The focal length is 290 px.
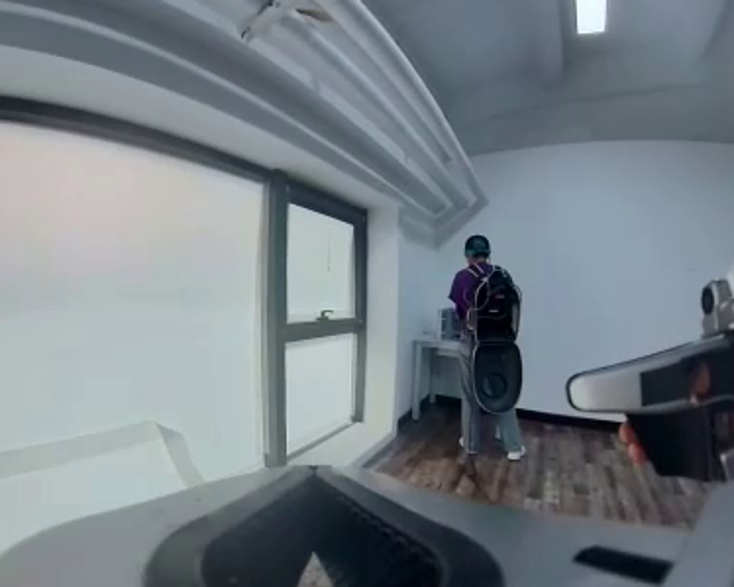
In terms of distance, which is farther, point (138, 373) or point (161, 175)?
point (161, 175)

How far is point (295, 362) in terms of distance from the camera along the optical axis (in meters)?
1.731

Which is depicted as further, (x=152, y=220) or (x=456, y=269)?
(x=456, y=269)

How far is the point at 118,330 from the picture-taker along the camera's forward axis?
2.868 feet

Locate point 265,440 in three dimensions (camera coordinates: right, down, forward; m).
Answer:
(-0.552, 0.840, 1.480)

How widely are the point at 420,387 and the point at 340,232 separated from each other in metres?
1.665

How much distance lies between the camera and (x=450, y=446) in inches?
82.25

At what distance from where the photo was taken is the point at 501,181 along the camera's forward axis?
2.762 m

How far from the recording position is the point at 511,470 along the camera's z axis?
5.720ft

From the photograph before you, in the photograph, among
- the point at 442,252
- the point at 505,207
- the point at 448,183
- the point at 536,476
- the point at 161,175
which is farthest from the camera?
the point at 442,252

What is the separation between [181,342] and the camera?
110.8cm

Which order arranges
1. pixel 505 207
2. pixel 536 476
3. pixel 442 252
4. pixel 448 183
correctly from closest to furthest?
1. pixel 536 476
2. pixel 448 183
3. pixel 505 207
4. pixel 442 252

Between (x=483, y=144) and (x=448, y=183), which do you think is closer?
(x=448, y=183)

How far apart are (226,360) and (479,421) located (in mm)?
1735

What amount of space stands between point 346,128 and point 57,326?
1662 millimetres

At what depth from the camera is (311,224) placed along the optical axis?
1842mm

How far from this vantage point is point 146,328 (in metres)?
0.973

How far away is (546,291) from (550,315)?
20.9 cm

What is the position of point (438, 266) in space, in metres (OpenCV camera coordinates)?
(0.736, -0.283, 3.063)

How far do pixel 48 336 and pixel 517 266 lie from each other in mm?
3217

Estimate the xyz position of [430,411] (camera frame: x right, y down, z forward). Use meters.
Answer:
(0.649, 1.138, 2.783)

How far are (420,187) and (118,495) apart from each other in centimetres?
283.2

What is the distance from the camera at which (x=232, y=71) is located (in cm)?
95.5
